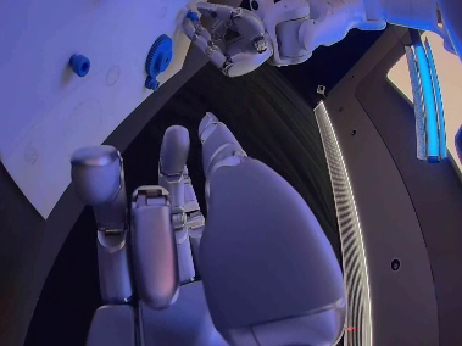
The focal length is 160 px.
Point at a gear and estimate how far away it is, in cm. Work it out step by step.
Position in the image: (159, 55)
Endpoints: (145, 84), (168, 38)
Apparent span = √((168 - 145)² + (84 - 38)²) = 51 px
Real span ≈ 7.5 cm
Distance from the camera = focal length · real span / apparent span = 160 · 7.5 / 51 = 23.5 cm
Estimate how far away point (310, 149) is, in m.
1.921
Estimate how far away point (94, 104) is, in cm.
15.1
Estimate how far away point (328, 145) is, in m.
2.412
